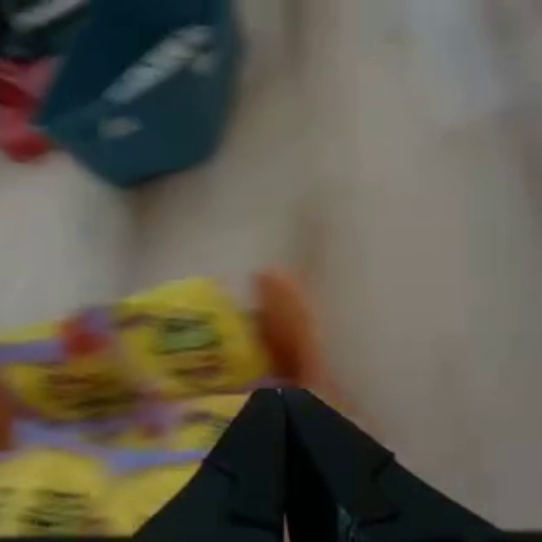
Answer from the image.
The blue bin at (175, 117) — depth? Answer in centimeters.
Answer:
38.8
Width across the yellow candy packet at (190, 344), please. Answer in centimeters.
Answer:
5.9
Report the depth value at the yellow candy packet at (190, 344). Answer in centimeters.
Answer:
25.9
